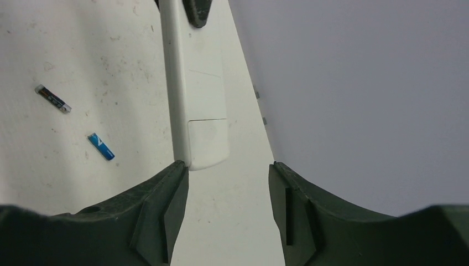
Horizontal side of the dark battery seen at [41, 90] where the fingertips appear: right
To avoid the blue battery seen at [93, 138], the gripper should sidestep right.
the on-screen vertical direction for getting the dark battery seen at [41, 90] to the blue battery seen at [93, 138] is down
